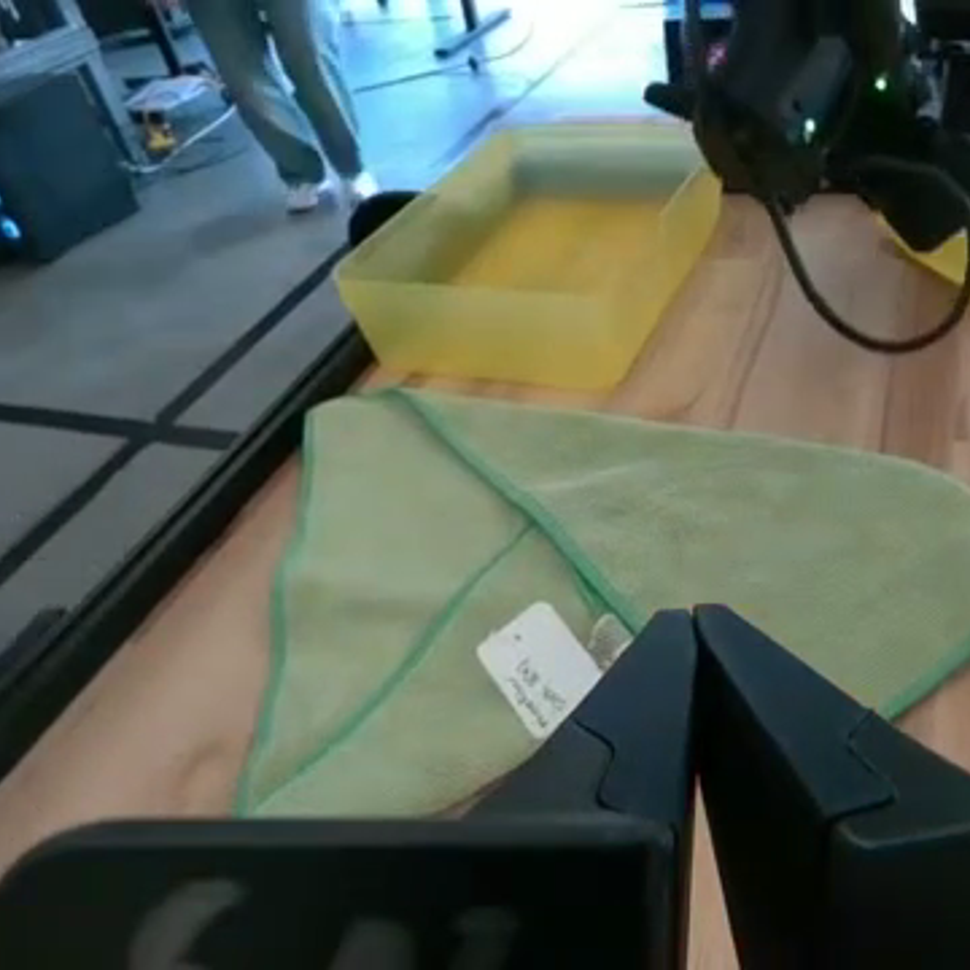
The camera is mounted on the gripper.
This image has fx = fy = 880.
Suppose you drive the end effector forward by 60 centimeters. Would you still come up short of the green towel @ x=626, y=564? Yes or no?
No.
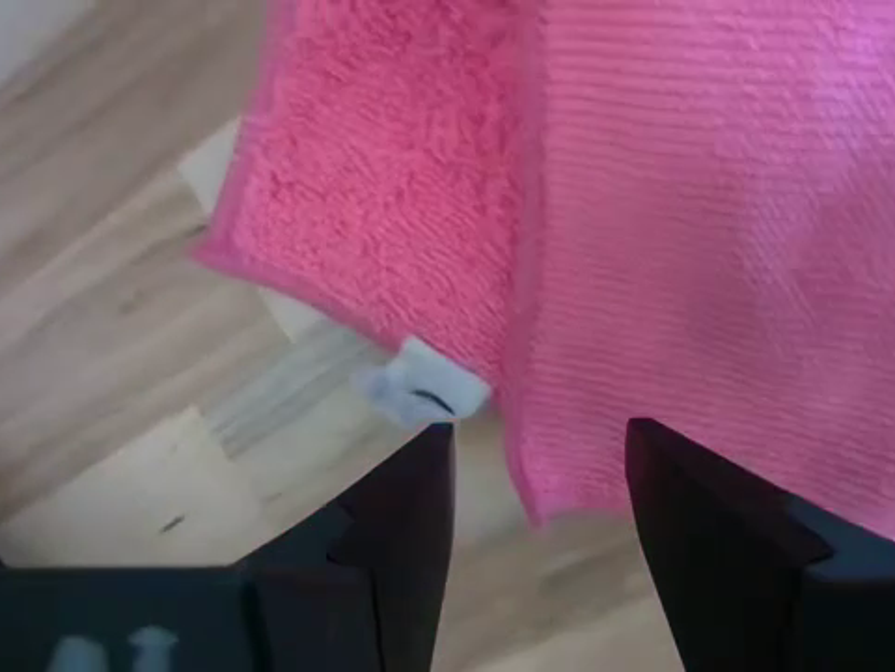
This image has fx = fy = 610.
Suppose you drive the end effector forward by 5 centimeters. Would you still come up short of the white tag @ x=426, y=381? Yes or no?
No.
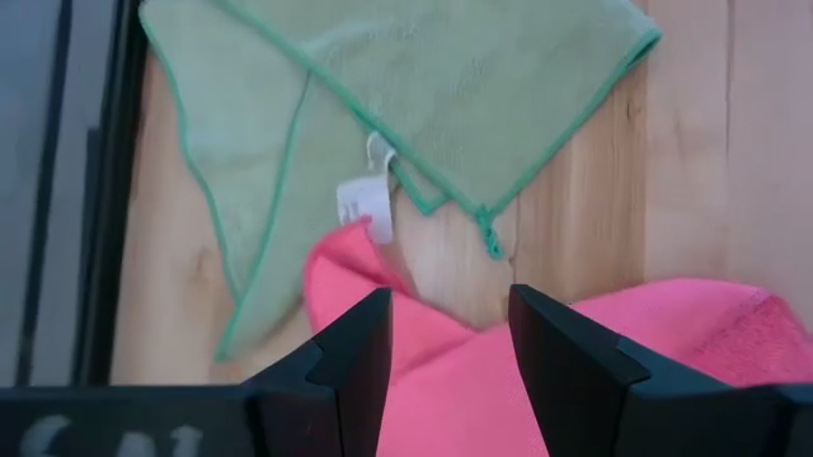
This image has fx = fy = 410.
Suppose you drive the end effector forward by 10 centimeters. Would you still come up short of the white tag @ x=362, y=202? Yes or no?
Yes.
